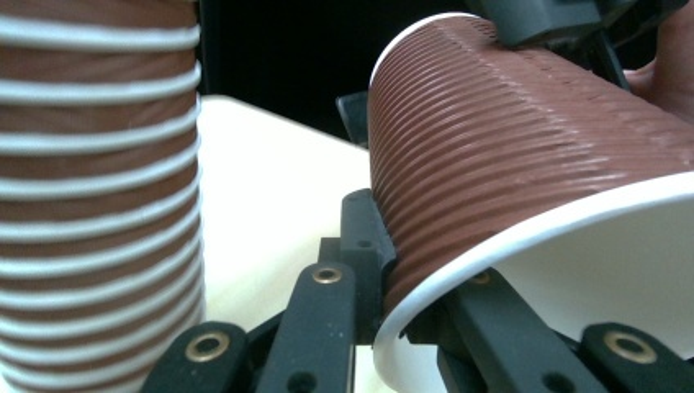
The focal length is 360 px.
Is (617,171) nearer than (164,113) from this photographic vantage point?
Yes

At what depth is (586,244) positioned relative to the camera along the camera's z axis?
0.455ft

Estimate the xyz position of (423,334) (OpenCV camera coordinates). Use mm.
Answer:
(17, 32, 81)

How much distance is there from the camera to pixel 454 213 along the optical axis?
75 millimetres

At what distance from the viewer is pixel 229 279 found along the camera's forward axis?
10.27 inches

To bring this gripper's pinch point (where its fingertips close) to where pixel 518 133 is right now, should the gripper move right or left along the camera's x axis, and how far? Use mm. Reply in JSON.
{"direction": "right", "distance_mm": 28}

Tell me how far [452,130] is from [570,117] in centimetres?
2.5

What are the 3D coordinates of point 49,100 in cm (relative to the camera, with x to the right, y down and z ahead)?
(-7.9, -2.6, 9.4)

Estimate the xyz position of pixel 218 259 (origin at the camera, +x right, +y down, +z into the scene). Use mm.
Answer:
(-100, 49, 276)

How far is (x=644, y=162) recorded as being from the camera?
6.1 centimetres

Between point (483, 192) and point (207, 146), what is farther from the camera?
point (207, 146)

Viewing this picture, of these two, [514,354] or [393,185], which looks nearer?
[514,354]

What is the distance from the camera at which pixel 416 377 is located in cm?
10.2

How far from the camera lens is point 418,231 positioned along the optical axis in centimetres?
8.1

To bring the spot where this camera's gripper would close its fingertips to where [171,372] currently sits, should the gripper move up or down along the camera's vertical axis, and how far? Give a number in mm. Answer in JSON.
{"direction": "down", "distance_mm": 19}

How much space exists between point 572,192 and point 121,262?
139 millimetres

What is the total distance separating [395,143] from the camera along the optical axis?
110mm

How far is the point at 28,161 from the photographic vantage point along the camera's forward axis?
9.8 centimetres

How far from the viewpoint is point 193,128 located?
13.6 centimetres

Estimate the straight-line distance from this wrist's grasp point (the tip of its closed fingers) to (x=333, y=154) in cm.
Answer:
38.5

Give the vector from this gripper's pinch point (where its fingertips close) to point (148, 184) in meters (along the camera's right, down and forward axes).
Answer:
(-0.078, -0.012, 0.008)

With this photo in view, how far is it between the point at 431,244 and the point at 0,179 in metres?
0.117

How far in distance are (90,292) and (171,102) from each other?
74mm

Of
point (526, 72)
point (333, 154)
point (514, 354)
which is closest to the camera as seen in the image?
point (514, 354)

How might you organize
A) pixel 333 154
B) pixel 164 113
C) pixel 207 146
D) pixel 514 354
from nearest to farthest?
pixel 514 354 < pixel 164 113 < pixel 207 146 < pixel 333 154

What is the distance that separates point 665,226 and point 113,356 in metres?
0.202

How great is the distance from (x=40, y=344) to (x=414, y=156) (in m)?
0.151
